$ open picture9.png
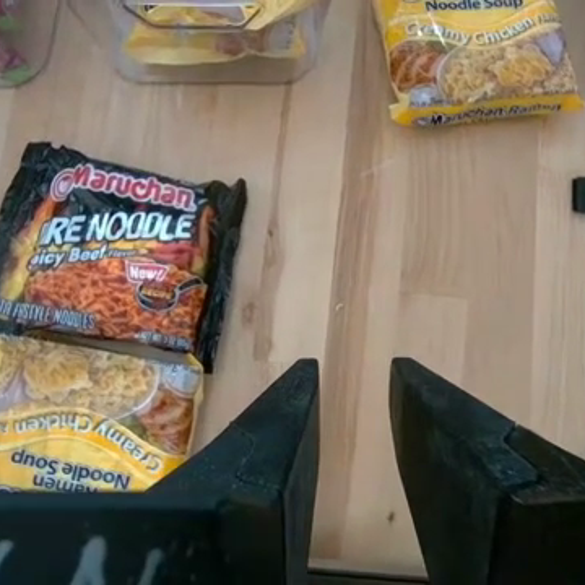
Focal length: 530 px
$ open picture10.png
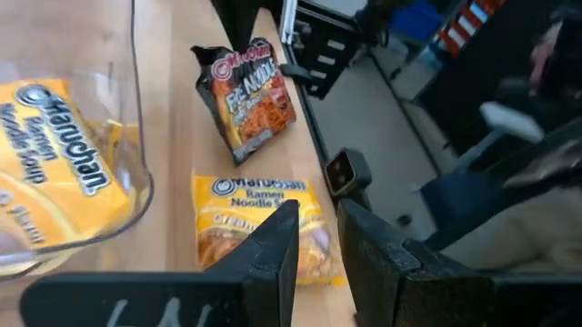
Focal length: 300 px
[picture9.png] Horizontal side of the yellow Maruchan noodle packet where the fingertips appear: left
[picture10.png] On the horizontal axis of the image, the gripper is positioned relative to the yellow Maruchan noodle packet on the right.
